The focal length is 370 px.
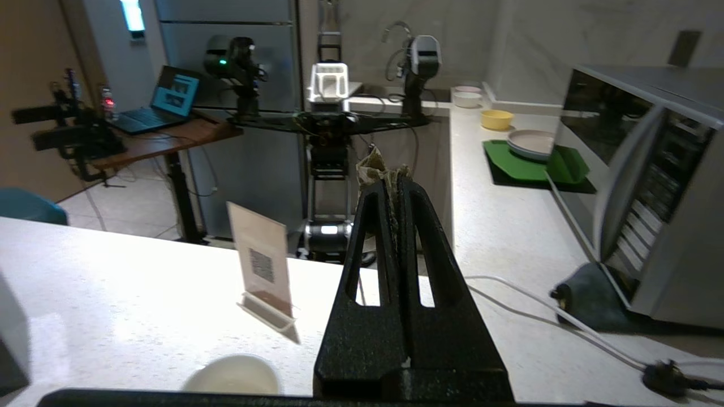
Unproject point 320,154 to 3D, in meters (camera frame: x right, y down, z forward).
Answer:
(-0.146, -0.188, 1.311)

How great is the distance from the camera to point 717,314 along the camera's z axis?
44.1cm

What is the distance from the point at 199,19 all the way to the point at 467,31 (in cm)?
123.5

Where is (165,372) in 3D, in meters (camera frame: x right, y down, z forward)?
(-0.238, 0.202, 0.436)

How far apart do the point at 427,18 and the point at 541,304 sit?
5.307 ft

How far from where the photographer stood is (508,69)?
4.493 feet

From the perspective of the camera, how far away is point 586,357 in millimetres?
445

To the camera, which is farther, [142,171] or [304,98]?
[142,171]

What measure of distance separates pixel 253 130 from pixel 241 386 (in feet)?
4.63

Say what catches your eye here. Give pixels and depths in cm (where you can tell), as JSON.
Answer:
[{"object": "tea bag", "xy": [373, 164]}, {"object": "cup", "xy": [232, 376], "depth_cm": 33.9}]

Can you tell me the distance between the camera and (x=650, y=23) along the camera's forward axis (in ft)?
3.75

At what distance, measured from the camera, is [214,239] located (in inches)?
73.96

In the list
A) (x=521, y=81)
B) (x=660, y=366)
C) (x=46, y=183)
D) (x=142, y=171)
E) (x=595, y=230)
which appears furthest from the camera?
(x=142, y=171)

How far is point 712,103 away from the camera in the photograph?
0.43 metres

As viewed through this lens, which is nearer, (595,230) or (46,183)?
(595,230)

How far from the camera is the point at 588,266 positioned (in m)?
0.55

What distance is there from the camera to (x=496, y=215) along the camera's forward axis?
753 mm
